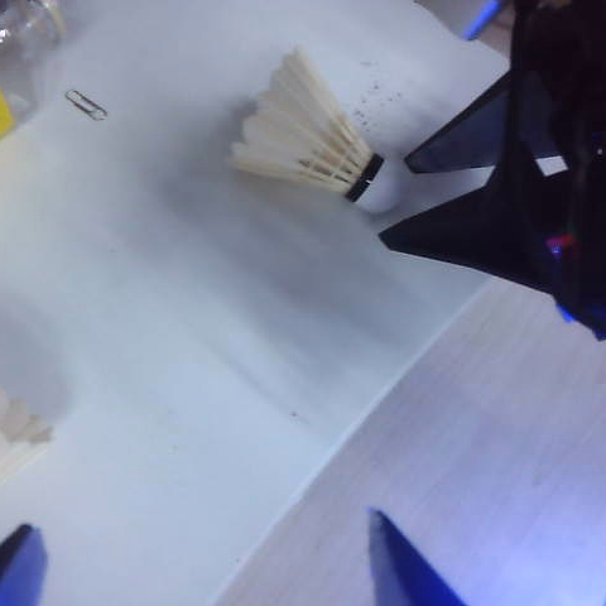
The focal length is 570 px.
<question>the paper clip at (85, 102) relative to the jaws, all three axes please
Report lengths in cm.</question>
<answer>9.1 cm to the left, 2.2 cm up, 27.0 cm forward.</answer>
